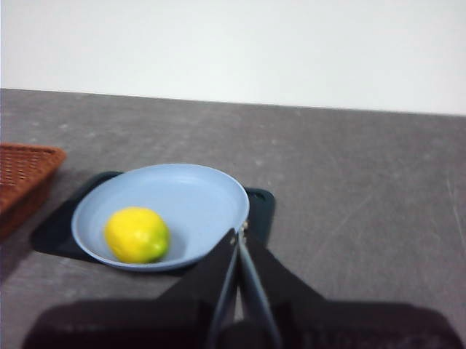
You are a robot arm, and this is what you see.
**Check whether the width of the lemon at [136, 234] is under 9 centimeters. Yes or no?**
Yes.

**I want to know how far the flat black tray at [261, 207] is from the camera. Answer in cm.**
Around 42.3 centimeters.

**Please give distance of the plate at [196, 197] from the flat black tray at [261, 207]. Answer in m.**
Around 0.087 meters.

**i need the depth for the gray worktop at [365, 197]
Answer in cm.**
Around 44.7 centimeters.

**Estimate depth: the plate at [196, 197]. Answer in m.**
Around 0.430 meters.

